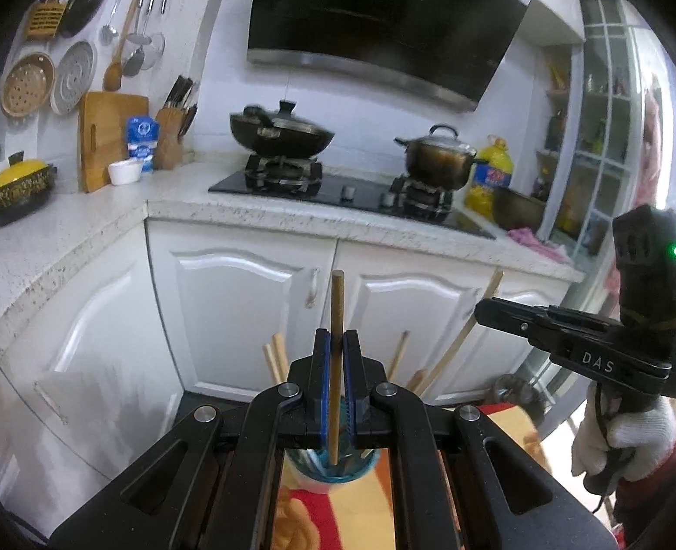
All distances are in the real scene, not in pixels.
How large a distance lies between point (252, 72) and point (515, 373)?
1.67 m

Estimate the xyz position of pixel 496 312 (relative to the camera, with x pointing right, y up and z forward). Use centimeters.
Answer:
(10.3, -2.4, 15.0)

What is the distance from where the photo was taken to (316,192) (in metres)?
0.65

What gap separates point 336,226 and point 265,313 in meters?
0.29

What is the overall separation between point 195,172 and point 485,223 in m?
1.00

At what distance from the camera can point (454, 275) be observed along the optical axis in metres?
0.64

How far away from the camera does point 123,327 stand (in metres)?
0.44

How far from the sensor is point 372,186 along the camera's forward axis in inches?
35.16

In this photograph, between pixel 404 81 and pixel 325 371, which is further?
pixel 404 81

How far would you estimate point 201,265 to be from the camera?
56.8 centimetres

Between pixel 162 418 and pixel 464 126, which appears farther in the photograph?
pixel 464 126

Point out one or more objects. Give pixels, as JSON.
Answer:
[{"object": "utensil cup", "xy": [336, 467]}, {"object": "dark brown chopstick", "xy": [336, 312]}]

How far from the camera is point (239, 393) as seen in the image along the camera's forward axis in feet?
2.67

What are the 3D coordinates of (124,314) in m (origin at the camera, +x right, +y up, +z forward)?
(-0.464, -0.086, 0.443)

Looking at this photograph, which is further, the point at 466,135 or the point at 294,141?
the point at 466,135

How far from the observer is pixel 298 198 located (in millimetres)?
580

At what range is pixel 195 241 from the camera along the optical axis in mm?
535

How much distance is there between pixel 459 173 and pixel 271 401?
0.84m
